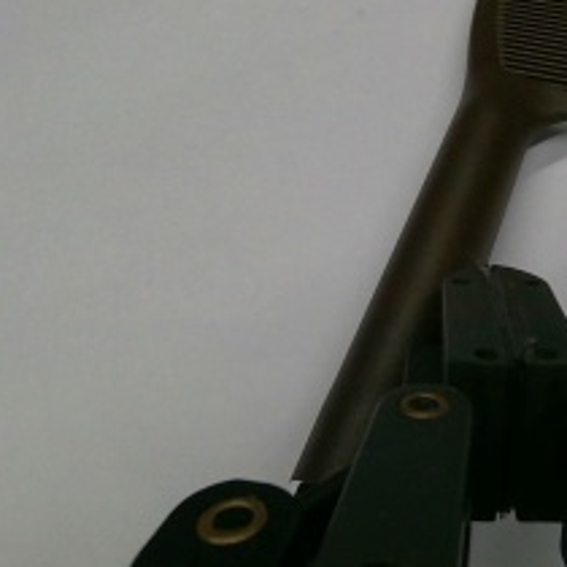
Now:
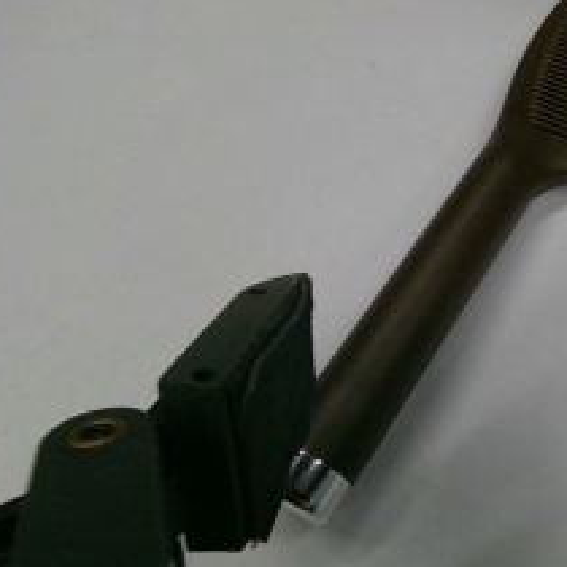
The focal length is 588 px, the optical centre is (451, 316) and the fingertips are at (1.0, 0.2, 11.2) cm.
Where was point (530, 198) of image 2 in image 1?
[525, 148]
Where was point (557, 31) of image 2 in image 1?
out of view
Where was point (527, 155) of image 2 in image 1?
[512, 102]
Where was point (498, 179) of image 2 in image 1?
[489, 131]
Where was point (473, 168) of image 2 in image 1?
[454, 129]
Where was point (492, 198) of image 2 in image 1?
[487, 152]
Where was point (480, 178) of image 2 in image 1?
[468, 135]
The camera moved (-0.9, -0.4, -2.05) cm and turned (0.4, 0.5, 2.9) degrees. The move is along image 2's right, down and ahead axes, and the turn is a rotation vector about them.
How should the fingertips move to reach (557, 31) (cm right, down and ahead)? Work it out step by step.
Match in image 1: out of view, so can't triangulate
Depth ≈ 18.5 cm
Right of the camera = (x − centre x) × depth / focal length = (557 − 451) × 18.5 / 588 = 3.3 cm
Down from the camera = (y − centre y) × depth / focal length = (31 − 316) × 18.5 / 588 = -9.0 cm
Offset = (right, down, depth) − fingertips = (3.3, -9.0, 18.5) − (1.0, 0.2, 11.2) = (2.3, -9.2, 7.3) cm
Would closing now pinch that exact spot? no
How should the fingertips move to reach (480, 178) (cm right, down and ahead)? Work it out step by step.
Match in image 1: (468, 135)
Lens distortion: small
With the camera's turn undone = (468, 135) rotated by (-0.4, -0.5, -2.9) degrees = (454, 139)
Disparity in y = 139 − 178 = -39 px
Pixels from centre = 139 − 316 = -177 px
Depth = (focal length × move down − pixels from centre × move ahead) / disparity = (588 × (-0.4) − (-177) × (-2.05)) / (-39) = (-235.2 − 362.85) / (-39) = -598.05 / (-39) = 15.3 cm
Right of the camera = (x − centre x) × depth / focal length = (480 − 451) × 15.3 / 588 = 0.8 cm
Down from the camera = (y − centre y) × depth / focal length = (178 − 316) × 15.3 / 588 = -3.6 cm
Offset = (right, down, depth) − fingertips = (0.8, -3.6, 15.3) − (1.0, 0.2, 11.2) = (-0.2, -3.8, 4.1) cm
Would closing now pinch that exact spot? no
